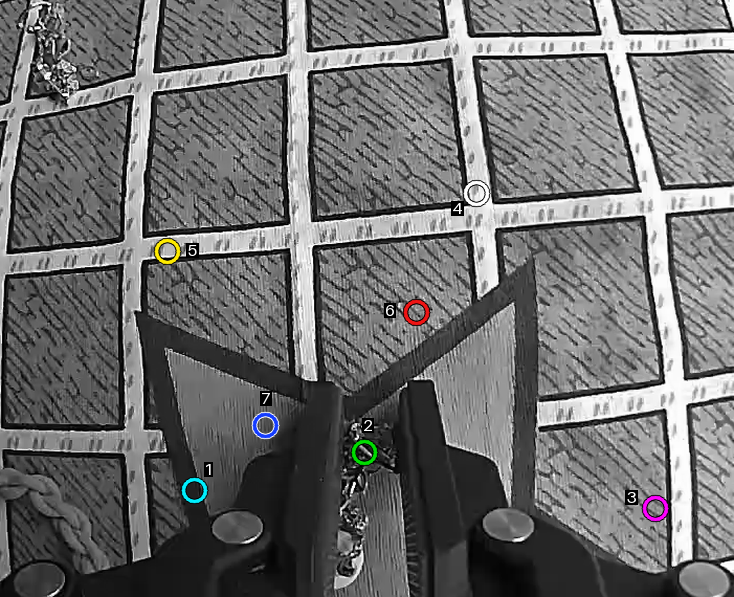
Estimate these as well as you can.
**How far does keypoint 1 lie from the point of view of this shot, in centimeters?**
13.2 centimeters.

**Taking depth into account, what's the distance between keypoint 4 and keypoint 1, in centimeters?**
8.9 centimeters.

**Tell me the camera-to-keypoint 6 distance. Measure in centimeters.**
13.6 centimeters.

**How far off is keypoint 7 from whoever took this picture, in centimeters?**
13.4 centimeters.

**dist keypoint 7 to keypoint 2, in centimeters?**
2.2 centimeters.

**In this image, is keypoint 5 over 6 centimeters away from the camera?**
Yes.

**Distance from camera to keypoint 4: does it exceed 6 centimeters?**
Yes.

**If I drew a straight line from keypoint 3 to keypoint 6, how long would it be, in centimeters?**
6.9 centimeters.

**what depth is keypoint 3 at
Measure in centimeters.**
12.5 centimeters.

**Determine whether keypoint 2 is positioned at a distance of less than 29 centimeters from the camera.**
Yes.

